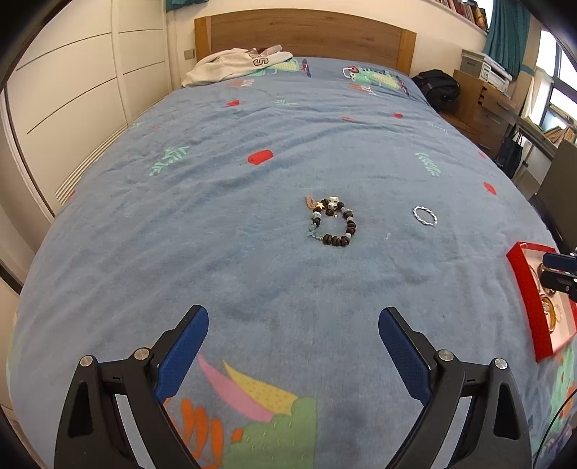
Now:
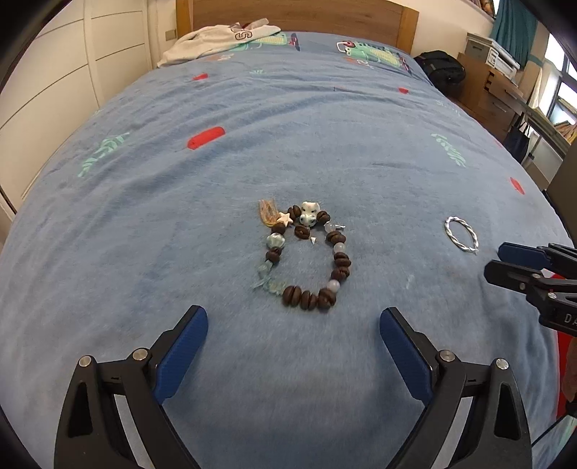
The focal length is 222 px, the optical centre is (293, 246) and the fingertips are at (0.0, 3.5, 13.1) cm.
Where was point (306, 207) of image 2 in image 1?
[331, 199]
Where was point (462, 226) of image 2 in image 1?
[426, 211]
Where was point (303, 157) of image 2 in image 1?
[326, 172]
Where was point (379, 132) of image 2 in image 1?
[374, 155]
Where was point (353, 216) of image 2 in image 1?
[356, 205]
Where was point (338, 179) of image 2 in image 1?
[347, 185]
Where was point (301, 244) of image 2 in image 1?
[329, 218]
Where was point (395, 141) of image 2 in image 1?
[385, 160]
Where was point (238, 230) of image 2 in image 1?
[296, 210]
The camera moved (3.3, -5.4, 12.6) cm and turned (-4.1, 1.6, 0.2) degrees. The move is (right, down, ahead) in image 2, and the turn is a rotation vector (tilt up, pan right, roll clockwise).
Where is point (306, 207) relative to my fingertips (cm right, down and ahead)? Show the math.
Match in image 1: (331, 199)
Lens distortion: small
Corrected for the turn = (331, 199) rotated by (4.1, -1.6, -0.2) degrees = (325, 182)
Disparity in y = 182 − 207 = -25 px
Pixels from centre = 182 − 246 = -64 px
Depth = (focal length × move down − pixels from centre × move ahead) ÷ disparity = (222 × (-5.4) − (-64) × 12.6) ÷ (-25) = (-1198.8 − (-806.4)) ÷ (-25) = -392.4 ÷ (-25) = 15.7 cm
Right of the camera = (x − centre x) × depth ÷ focal length = (306 − 293) × 15.7 ÷ 222 = 0.9 cm
Down from the camera = (y − centre y) × depth ÷ focal length = (207 − 246) × 15.7 ÷ 222 = -2.8 cm
From the fingertips = (right, down, depth) − fingertips = (0.9, -2.8, 15.7) − (0.0, 3.5, 13.1) = (0.9, -6.3, 2.6) cm
Would the fingertips close on that exact spot? no
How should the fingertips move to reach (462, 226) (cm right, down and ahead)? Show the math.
Match in image 1: (426, 211)
Lens distortion: too large to triangulate
Depth by eye ≈ 16.4 cm
Right of the camera ≈ 16.0 cm
Down from the camera ≈ -1.9 cm
From the fingertips = (right, down, depth) − fingertips = (16.0, -1.9, 16.4) − (0.0, 3.5, 13.1) = (16.0, -5.4, 3.3) cm
Would the fingertips close on that exact spot? no
